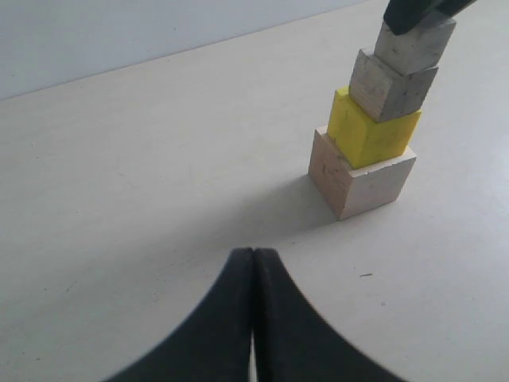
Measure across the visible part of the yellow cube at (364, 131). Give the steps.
True size ~ 8.1 cm
Edges: (329, 120), (405, 145)
Apparent size = sqrt((405 - 329)**2 + (145 - 120)**2) = 80 px
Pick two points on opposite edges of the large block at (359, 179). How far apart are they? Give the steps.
True size ~ 10.9 cm
Edges: (309, 167), (401, 189)
Apparent size = sqrt((401 - 309)**2 + (189 - 167)**2) = 95 px
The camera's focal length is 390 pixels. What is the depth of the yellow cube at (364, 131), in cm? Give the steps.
Depth = focal length * true size / apparent size = 390 * 8.1 / 80 = 39.5 cm
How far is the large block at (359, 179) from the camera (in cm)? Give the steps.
Depth = focal length * true size / apparent size = 390 * 10.9 / 95 = 44.7 cm
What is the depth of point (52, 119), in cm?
57.2
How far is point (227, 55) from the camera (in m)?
0.675
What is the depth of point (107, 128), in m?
0.560
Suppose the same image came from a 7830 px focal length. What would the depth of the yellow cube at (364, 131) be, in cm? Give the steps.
Depth = focal length * true size / apparent size = 7830 * 8.1 / 80 = 792.8 cm
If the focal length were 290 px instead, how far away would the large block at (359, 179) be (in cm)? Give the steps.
Depth = focal length * true size / apparent size = 290 * 10.9 / 95 = 33.3 cm
